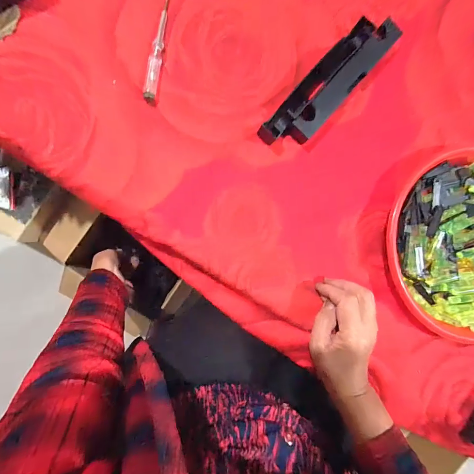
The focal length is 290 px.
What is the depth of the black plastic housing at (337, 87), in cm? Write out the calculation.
Opposite edges: (384, 21), (274, 141)
Actual size: about 20.7 cm
Apparent size = sqrt((384 - 274)^2 + (141 - 21)^2) = 163 px
Distance from the camera = focal length * actual size / apparent size = 290 * 20.7 / 163 = 36.8 cm
